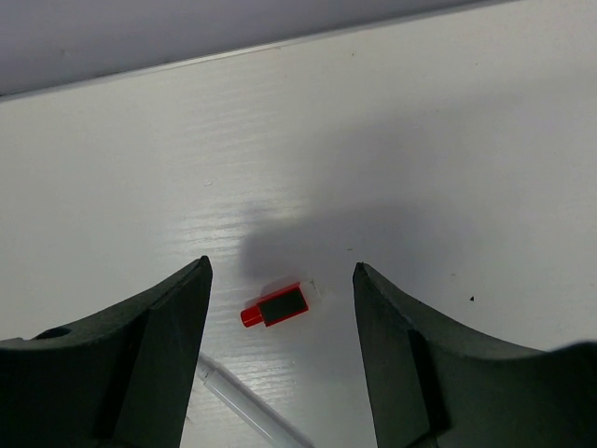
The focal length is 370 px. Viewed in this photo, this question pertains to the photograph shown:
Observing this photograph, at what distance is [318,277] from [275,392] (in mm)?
66

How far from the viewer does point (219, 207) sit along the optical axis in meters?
0.188

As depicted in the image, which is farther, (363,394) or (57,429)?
(363,394)

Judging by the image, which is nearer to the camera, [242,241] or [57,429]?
[57,429]

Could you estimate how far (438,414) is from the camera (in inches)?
2.45

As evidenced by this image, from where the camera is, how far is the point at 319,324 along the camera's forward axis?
7.44 inches

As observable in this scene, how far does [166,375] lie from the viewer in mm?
100

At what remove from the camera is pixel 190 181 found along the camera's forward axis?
188 mm

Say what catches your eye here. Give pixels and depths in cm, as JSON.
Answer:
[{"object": "short red plastic pen cap", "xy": [276, 306], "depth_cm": 17.9}, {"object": "tabletop", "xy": [466, 140], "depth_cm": 18.1}]

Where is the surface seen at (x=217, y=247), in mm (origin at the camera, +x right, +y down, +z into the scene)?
(-41, 11, 189)

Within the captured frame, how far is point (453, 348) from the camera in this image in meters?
0.067

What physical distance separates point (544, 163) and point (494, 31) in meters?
0.070

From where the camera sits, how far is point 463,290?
185 mm

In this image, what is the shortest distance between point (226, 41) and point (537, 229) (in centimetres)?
18.6

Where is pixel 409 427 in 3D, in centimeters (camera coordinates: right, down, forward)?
(2.4, 4.2, 7.7)

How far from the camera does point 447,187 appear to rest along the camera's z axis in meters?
0.182

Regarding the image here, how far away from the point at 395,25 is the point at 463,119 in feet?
0.189
